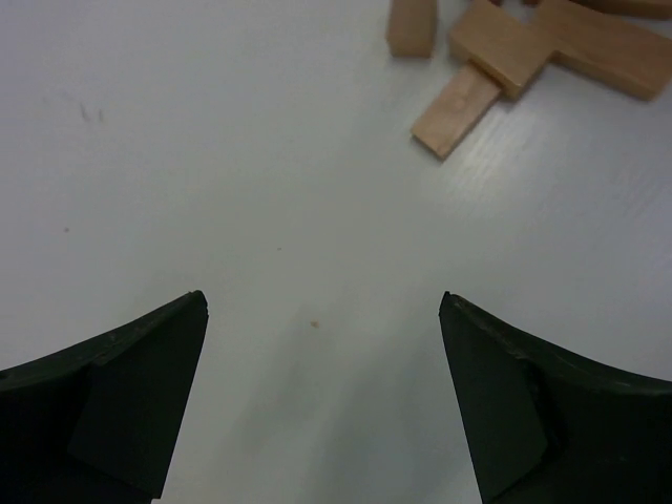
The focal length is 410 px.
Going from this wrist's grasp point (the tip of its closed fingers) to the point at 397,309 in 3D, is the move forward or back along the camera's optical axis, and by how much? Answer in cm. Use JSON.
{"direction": "forward", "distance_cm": 10.5}

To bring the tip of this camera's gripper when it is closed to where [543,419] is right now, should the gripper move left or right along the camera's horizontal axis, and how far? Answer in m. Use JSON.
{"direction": "right", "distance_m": 0.044}

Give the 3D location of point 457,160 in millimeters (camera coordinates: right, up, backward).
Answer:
(69, 54, -241)

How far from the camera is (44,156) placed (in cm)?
33.1

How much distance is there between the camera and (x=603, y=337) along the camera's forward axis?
0.732ft

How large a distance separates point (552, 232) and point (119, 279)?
0.303 metres

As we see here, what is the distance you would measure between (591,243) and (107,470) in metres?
0.237

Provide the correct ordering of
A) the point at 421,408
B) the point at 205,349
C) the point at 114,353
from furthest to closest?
the point at 205,349 > the point at 421,408 > the point at 114,353

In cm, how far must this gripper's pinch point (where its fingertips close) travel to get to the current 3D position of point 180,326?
4.9

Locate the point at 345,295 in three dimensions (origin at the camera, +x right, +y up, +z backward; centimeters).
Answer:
(0.4, -2.7, -26.3)

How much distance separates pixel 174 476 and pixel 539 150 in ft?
1.098

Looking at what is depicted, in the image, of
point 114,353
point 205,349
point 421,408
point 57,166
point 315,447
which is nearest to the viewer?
point 114,353

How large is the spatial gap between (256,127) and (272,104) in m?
0.019

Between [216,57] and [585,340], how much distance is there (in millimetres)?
294

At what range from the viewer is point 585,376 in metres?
0.072

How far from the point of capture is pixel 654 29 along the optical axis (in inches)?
8.32

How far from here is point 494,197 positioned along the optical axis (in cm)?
23.6

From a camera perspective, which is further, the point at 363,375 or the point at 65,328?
the point at 65,328

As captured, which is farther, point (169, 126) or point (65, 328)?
point (65, 328)

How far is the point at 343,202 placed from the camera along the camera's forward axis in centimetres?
26.1

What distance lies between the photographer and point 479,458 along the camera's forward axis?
0.111 metres

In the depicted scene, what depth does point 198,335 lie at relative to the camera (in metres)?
0.143

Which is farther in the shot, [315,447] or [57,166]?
[57,166]

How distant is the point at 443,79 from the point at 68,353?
0.757 feet

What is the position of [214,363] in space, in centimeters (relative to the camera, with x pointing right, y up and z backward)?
(-8.9, -7.9, -29.3)

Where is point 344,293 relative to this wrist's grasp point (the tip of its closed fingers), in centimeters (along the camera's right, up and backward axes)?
(1.0, -0.8, -11.4)

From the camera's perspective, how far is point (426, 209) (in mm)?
247
